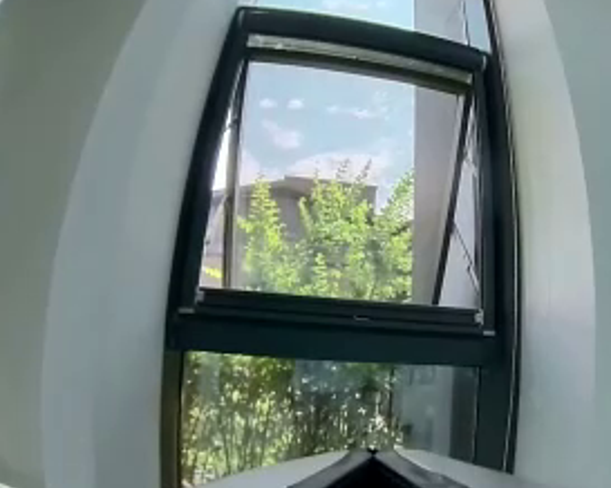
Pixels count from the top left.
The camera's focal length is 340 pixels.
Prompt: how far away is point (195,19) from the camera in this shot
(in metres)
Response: 0.620

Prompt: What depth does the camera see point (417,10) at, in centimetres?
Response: 107.2

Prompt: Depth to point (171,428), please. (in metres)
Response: 0.677

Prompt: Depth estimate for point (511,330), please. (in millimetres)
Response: 660

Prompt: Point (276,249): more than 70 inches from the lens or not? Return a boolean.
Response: False

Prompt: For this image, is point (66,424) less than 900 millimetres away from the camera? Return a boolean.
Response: True

